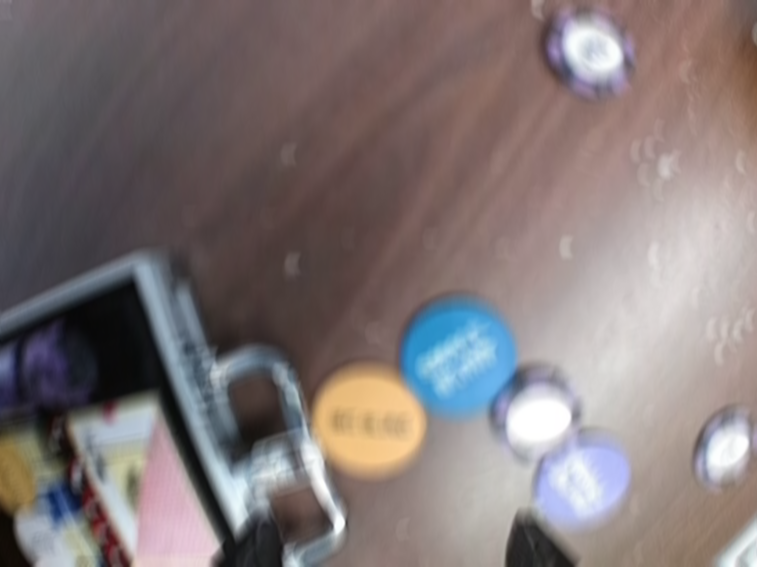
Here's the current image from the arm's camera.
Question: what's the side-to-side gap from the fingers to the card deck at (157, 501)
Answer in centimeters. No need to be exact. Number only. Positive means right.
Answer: -11

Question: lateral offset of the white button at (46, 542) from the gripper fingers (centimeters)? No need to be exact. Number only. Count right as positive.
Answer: -21

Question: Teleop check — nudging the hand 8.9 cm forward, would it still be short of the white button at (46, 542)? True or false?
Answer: False.

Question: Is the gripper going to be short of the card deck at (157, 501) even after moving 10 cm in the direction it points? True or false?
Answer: False.

